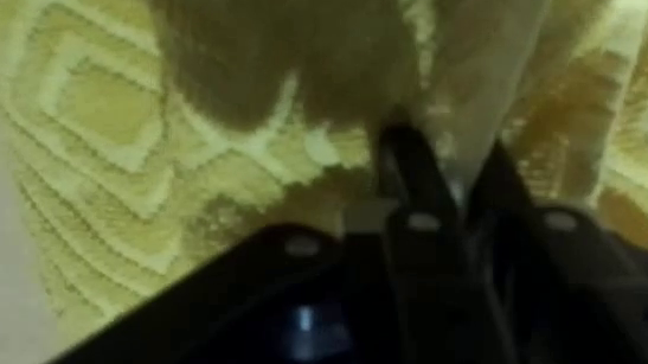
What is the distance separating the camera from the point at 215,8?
15.4 cm

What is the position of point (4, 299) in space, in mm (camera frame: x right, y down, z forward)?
(-92, 34, 250)

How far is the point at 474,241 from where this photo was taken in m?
0.141

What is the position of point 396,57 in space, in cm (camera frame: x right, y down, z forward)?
(1.3, -2.2, 15.4)

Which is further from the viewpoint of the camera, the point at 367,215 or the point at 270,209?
the point at 270,209

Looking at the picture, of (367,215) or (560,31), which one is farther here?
(560,31)

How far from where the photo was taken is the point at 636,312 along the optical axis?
0.101 meters

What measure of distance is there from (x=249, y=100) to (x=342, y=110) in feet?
0.057

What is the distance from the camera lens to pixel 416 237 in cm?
12.3

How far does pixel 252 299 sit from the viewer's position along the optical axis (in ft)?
0.358

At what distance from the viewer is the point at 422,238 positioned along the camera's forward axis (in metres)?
0.122

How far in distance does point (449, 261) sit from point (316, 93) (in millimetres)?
53

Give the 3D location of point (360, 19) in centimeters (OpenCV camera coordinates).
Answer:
(0.6, -2.9, 15.2)

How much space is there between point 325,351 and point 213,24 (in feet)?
0.207

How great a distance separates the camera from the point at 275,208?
0.540 ft

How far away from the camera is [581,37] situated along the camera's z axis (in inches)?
6.22

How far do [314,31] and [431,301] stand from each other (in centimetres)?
6.7

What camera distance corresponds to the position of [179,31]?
0.156 meters

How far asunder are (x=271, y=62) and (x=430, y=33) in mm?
29

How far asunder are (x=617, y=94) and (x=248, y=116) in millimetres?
68
